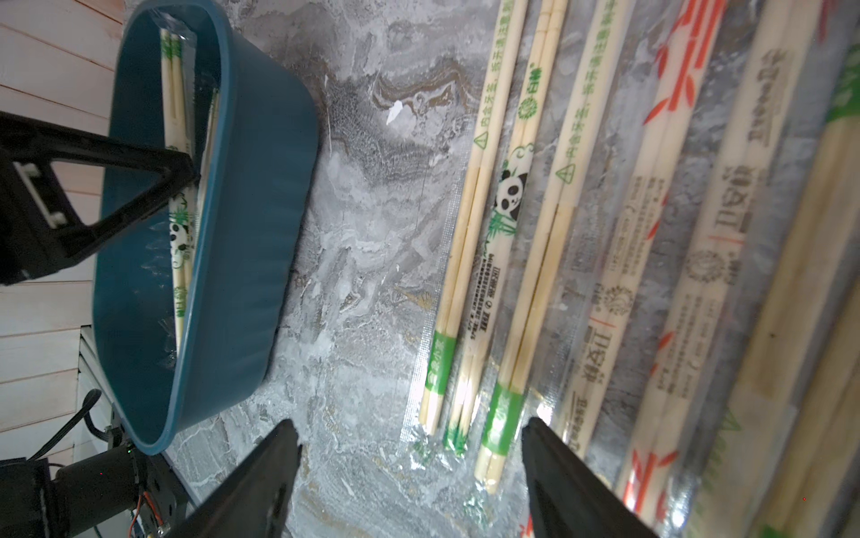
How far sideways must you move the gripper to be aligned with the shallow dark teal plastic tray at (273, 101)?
74 mm to the left
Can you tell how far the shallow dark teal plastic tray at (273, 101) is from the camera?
156 mm
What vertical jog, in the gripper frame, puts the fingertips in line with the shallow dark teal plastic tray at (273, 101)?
89 mm up
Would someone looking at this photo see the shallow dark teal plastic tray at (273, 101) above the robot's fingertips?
yes
